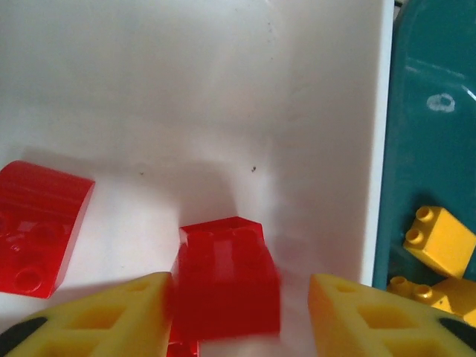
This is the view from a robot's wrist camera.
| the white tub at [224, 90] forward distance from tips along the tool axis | 0.09 meters |
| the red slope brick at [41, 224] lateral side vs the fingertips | Left |
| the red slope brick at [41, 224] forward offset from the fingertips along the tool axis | 0.02 meters |
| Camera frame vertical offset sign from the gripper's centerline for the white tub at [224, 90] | Up |
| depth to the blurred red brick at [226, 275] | 0.11 meters |
